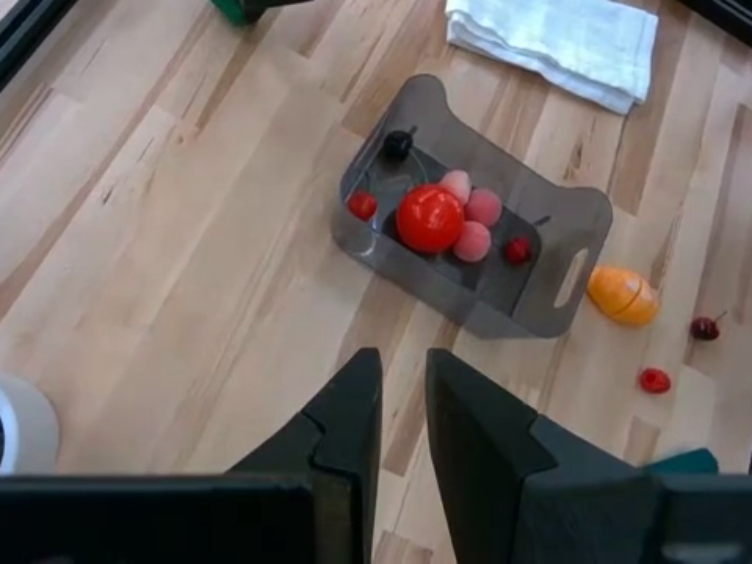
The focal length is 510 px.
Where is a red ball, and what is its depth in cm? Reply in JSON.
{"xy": [430, 212], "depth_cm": 40.2}
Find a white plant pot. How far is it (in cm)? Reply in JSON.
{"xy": [28, 423], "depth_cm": 29.1}
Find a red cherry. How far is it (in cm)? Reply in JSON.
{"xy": [364, 201], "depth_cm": 41.9}
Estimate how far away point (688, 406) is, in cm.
47.4
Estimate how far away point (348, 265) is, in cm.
42.1
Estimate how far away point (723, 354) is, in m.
0.499
